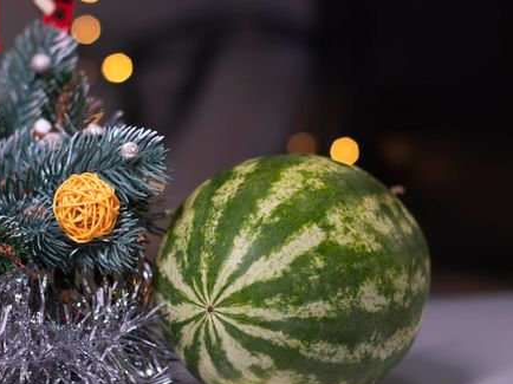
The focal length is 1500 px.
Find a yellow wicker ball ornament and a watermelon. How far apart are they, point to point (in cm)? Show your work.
Yellow wicker ball ornament: pixel (85, 207), depth ≈ 108.7 cm
Watermelon: pixel (293, 280), depth ≈ 106.8 cm
Gap in the image plane ≈ 15.9 cm
Depth gap = 108.7 - 106.8 = 1.9 cm
Total distance = sqrt(gap in the image plane^2 + depth gap^2) = sqrt(15.9^2 + 1.9^2) = 16.0 cm
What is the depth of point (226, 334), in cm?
107.6
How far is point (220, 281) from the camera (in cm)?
107.6
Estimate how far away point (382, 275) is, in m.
1.091
